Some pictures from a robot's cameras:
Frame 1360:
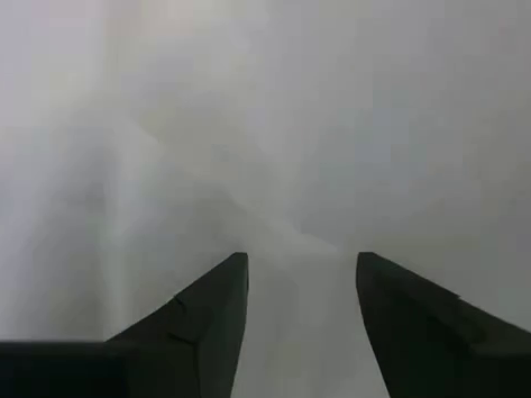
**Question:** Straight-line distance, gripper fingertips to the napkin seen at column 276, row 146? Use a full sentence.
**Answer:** Distance from the claw tips to the napkin seen at column 276, row 146 is estimated at 0.047 m.

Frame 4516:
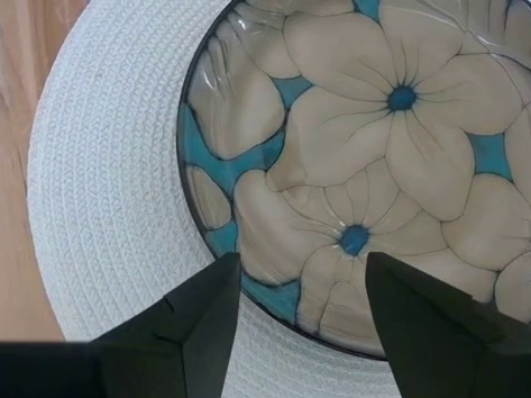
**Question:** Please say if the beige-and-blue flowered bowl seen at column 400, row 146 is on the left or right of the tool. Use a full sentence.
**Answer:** Relative to my fingers, the beige-and-blue flowered bowl seen at column 400, row 146 is on my right.

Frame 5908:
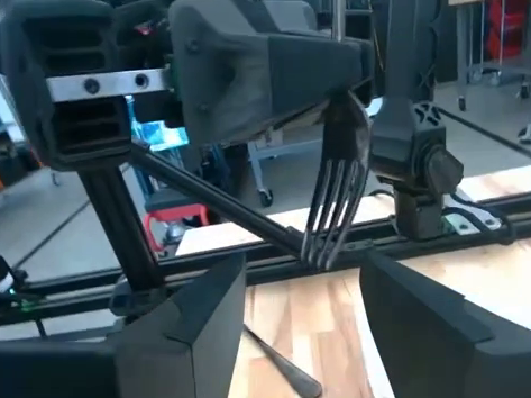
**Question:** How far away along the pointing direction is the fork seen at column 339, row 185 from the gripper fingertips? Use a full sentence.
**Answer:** The fingertips would come level with the fork seen at column 339, row 185 after a forward move of 0.070 m.

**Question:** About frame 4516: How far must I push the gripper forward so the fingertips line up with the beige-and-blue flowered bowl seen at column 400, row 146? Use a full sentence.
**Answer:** Looking down the gripper's axis, the fingertips are behind the beige-and-blue flowered bowl seen at column 400, row 146 by 0.097 m.

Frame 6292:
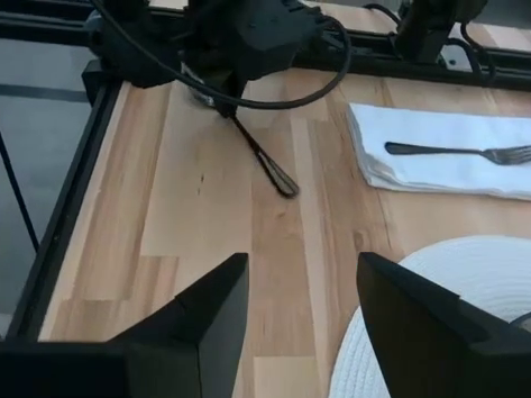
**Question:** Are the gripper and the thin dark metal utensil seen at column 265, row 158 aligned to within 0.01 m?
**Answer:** no

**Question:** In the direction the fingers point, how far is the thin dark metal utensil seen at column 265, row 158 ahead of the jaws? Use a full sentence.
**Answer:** The approach-axis offset between the TCP and the thin dark metal utensil seen at column 265, row 158 is 0.255 m.

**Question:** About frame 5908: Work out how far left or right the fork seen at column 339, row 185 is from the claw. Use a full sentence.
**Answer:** Relative to the jaws, the side-to-side position of the fork seen at column 339, row 185 is 0.023 m to the right.

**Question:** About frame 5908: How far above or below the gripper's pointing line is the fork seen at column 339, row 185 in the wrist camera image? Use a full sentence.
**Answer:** On the wrist cam picture, the fork seen at column 339, row 185 is away from where the fingers aim, vertically, by 0.003 m up.

